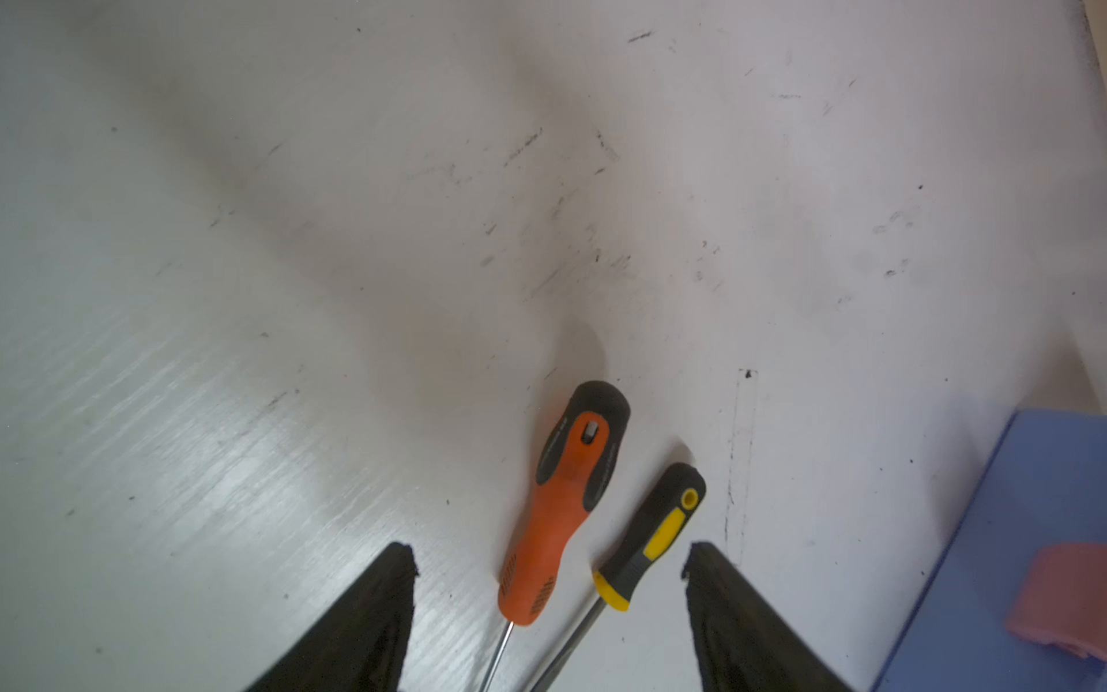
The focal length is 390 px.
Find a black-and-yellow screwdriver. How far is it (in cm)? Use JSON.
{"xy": [674, 498], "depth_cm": 15.8}
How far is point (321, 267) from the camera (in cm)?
12.2
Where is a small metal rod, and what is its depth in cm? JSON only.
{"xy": [509, 628], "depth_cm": 14.8}
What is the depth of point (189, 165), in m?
0.11
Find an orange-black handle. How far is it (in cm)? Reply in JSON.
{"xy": [582, 445], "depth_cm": 13.7}
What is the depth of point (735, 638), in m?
0.07
